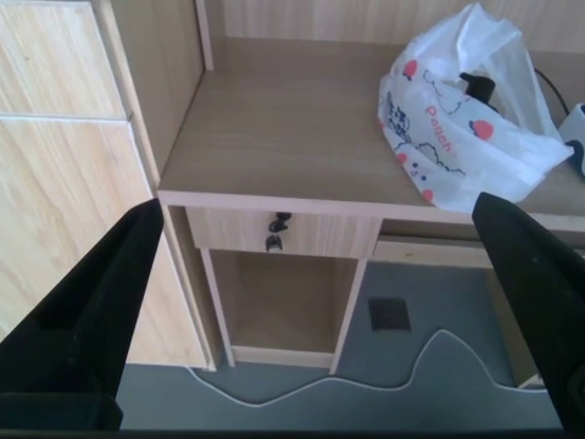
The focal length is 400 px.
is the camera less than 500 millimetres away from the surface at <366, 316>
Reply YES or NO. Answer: NO
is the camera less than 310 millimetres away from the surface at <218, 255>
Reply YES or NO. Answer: NO
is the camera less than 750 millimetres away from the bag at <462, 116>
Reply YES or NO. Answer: YES
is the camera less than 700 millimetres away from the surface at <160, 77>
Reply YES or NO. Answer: YES
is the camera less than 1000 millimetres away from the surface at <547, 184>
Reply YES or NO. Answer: YES
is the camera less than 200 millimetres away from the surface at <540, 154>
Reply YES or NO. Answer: NO
